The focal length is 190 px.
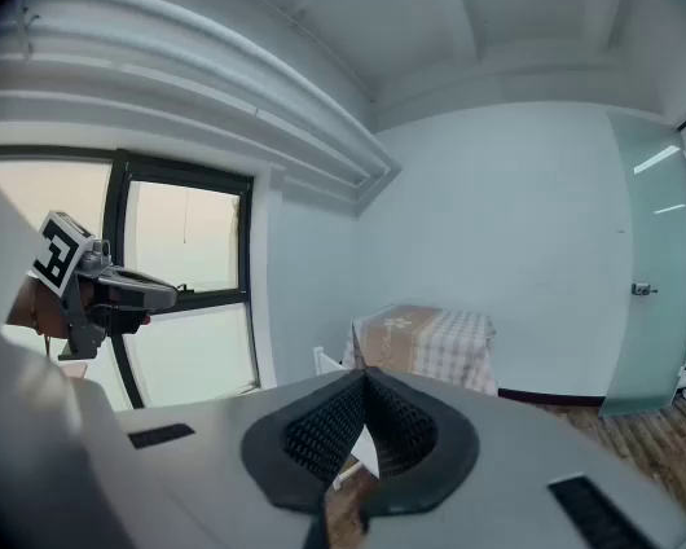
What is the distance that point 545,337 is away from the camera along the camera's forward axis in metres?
0.96

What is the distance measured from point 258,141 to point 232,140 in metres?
0.18

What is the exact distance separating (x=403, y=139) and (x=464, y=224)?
41.43 inches

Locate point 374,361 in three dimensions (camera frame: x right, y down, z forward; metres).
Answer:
(0.188, 0.545, 1.145)

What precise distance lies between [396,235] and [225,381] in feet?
6.28

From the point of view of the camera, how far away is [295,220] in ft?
4.83

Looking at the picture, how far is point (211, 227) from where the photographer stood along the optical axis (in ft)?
4.17

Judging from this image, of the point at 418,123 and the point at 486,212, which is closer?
the point at 486,212

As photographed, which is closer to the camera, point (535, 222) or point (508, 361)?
point (535, 222)

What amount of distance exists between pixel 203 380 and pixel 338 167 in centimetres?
206.0

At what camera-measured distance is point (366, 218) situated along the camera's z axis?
6.363 ft

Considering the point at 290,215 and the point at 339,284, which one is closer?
the point at 290,215

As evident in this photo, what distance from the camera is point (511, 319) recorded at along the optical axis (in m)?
1.13

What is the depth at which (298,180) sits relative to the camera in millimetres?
1456

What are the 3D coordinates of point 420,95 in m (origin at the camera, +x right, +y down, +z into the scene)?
(0.733, -1.856, 1.482)

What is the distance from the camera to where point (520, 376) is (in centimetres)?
106.3

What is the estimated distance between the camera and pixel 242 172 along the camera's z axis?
4.161ft

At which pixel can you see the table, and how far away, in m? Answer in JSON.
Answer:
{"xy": [423, 339], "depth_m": 0.947}
